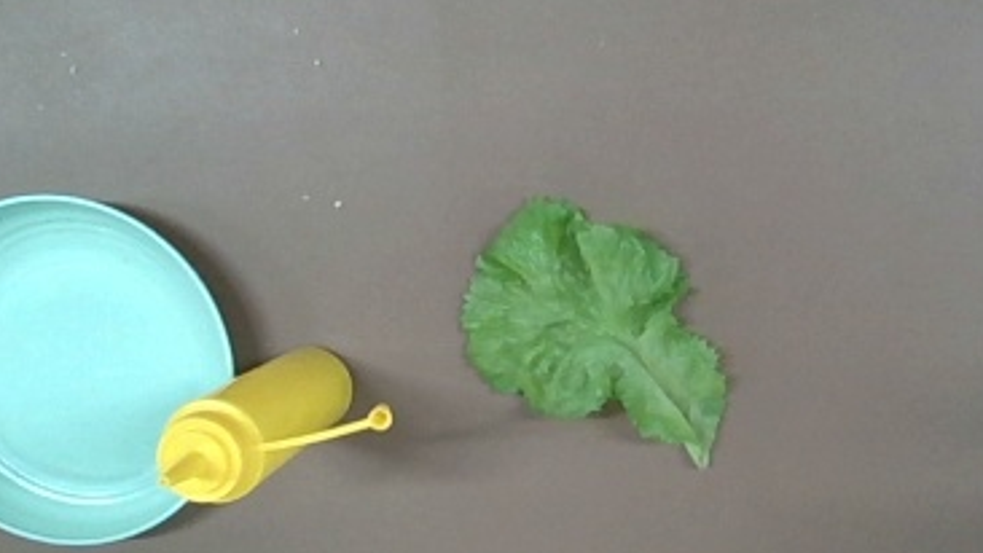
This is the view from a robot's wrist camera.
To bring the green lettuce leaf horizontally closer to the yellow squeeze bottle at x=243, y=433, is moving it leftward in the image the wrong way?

no

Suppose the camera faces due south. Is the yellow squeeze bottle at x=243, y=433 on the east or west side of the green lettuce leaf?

east

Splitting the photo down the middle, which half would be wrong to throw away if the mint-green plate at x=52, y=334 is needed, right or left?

left

